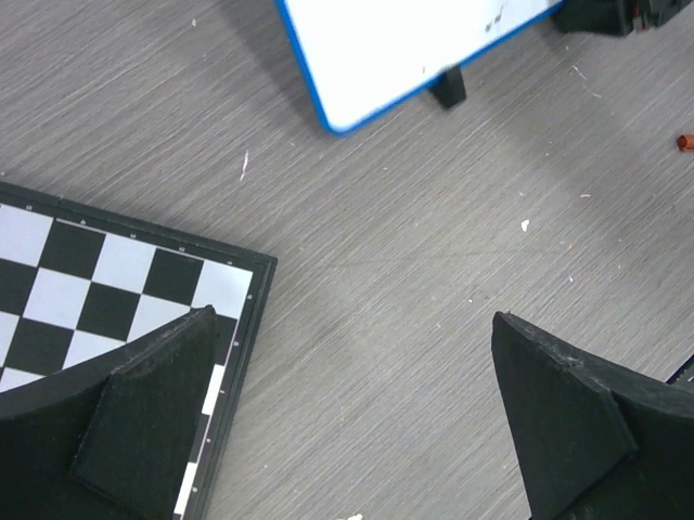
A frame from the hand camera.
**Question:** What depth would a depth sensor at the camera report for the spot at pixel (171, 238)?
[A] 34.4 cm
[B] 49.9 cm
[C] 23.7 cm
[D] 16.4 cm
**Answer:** [A]

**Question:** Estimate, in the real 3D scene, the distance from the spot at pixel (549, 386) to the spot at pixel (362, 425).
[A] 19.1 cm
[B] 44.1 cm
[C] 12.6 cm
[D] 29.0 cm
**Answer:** [D]

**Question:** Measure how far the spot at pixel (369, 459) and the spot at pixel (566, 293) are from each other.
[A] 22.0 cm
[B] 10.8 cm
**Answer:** [A]

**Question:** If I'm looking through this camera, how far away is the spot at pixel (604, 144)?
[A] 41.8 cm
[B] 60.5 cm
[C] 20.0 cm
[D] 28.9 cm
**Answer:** [A]

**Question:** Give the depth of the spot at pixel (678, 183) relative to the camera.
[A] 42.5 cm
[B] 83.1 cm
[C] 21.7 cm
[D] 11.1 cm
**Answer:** [A]

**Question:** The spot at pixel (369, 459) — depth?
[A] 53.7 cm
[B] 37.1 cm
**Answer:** [B]

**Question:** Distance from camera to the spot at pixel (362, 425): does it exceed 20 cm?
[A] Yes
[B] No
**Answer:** [A]

